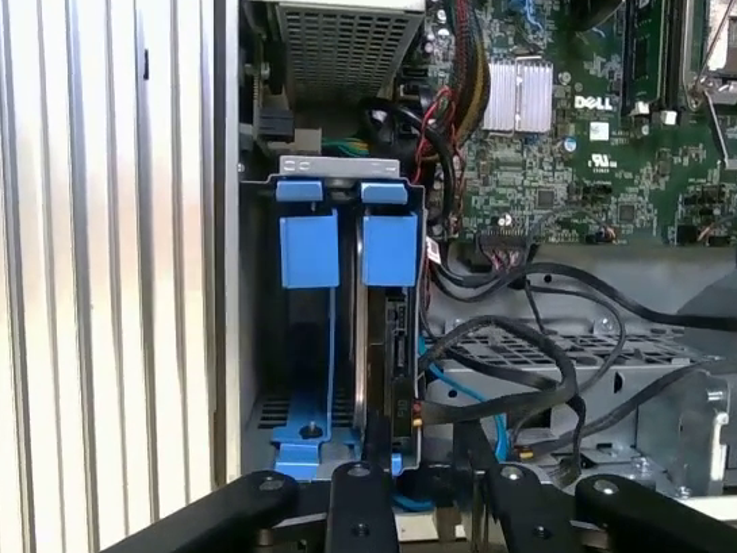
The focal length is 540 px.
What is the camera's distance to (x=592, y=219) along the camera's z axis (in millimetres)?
349

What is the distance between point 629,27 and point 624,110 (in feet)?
0.17

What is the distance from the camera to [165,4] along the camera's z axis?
334mm

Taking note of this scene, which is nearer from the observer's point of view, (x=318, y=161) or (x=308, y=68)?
(x=318, y=161)

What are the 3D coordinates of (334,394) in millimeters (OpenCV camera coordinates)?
(-15, 53, 242)

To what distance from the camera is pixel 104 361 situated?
1.117 feet

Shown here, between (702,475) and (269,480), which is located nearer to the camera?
(269,480)

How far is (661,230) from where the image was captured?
1.176 ft

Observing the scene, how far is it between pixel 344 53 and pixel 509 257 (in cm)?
17.2

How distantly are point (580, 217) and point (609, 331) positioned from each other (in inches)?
3.25

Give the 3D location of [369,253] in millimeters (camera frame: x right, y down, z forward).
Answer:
(1, -9, 199)

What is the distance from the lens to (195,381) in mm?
349

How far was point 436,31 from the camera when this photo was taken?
328mm

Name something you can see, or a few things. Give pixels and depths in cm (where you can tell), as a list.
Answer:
- thin blue cable [469, 392]
- disk [388, 350]: 20.7 cm

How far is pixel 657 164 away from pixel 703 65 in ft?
0.23

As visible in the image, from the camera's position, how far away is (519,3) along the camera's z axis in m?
0.32

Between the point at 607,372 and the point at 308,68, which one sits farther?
the point at 607,372

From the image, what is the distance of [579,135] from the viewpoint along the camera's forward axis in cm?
34.4
